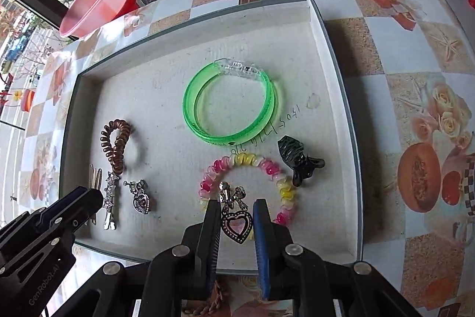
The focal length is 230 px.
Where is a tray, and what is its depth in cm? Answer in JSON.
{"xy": [139, 85], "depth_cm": 23.4}
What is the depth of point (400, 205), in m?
0.134
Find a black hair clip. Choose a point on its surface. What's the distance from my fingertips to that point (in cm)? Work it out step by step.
Where the fingertips would meet: pixel (237, 213), depth ≈ 12.9 cm
Black hair clip: pixel (291, 149), depth ≈ 15.5 cm
Forward = object depth − fingertip depth = 15.5 − 12.9 = 2.6 cm
Right of the fingertips ≈ 3.8 cm
Down from the fingertips ≈ -3.8 cm
Total distance = √(forward² + right² + down²) = √(2.6² + 3.8² + (-3.8)²) = 6.0 cm
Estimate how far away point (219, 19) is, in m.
0.189
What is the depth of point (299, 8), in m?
0.171
